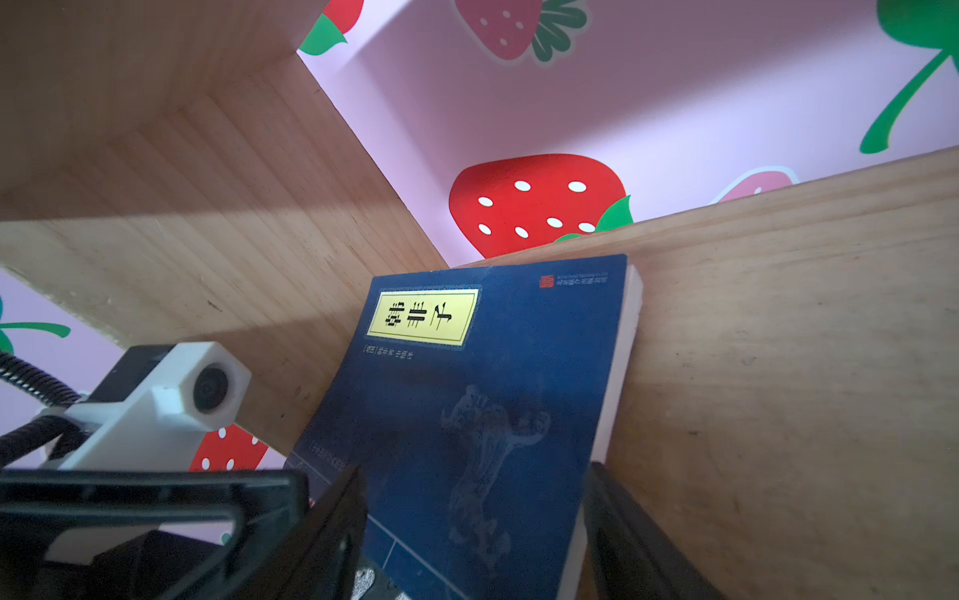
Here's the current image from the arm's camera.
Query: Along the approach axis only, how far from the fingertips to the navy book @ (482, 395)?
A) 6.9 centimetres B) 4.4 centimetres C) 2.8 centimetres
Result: B
